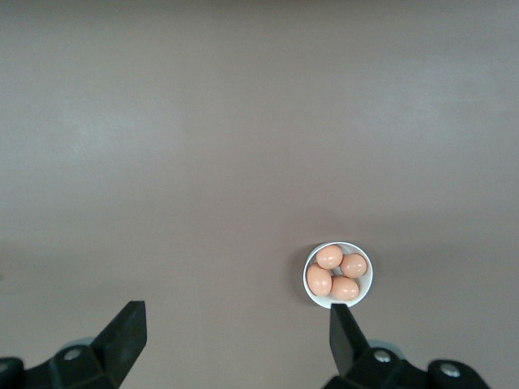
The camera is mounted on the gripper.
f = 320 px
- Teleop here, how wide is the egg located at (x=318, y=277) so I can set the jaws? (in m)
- About 0.040 metres, judging by the image.
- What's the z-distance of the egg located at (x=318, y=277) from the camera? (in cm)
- Looks like 52.4 centimetres.
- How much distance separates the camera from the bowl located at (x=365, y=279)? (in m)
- Depth: 0.530 metres.
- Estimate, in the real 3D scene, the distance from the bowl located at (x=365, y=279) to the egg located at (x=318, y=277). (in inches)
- Around 3.2 inches, point to point.
